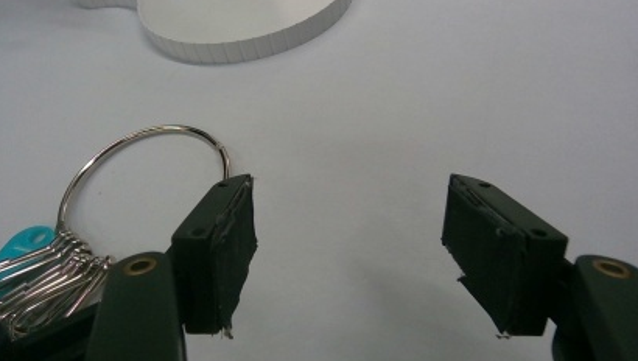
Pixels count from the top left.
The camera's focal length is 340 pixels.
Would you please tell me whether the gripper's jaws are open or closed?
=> The gripper's jaws are open, with a clear gap between them.
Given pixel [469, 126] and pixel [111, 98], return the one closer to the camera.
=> Pixel [469, 126]
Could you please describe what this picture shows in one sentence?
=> Two black gripper jaws reach over a white surface, with a metal ring holding a bunch of silver metal pieces and a teal item at the left, and part of a white object with a ridged edge at the top.
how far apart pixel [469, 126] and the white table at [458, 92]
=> 2.6 cm
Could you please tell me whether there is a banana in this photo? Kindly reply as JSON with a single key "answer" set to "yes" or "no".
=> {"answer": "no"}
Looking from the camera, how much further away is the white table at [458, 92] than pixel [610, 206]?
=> 4.6 cm
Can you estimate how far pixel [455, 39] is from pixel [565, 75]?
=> 6.7 cm
